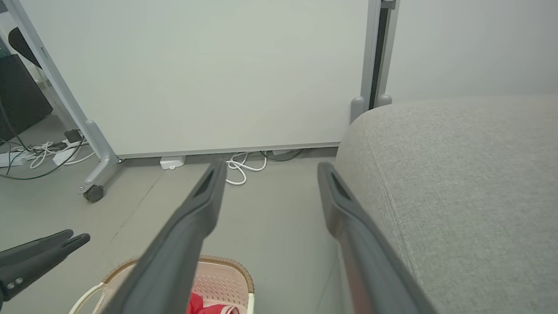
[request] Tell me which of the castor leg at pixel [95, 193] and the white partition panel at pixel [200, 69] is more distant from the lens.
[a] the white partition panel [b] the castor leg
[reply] [b] the castor leg
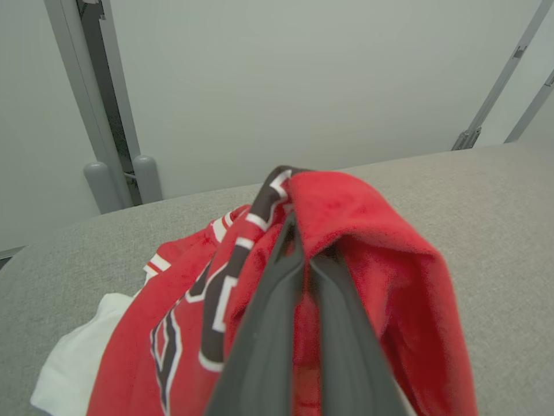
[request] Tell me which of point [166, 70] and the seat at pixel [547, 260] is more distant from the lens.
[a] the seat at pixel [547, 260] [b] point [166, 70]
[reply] [b] point [166, 70]
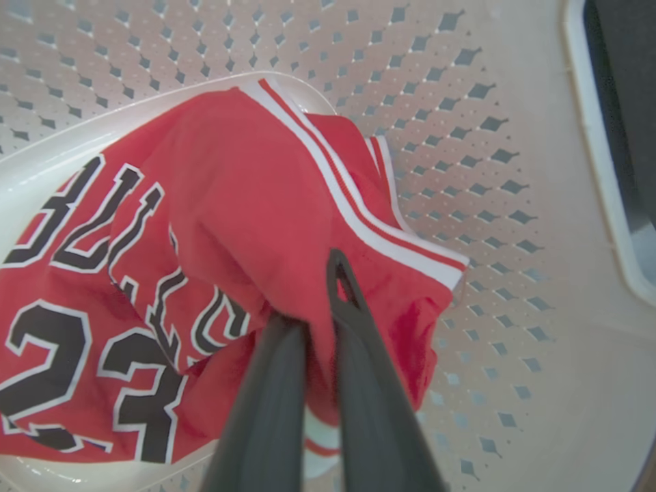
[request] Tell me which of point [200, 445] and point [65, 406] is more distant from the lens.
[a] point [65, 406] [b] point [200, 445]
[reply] [b] point [200, 445]
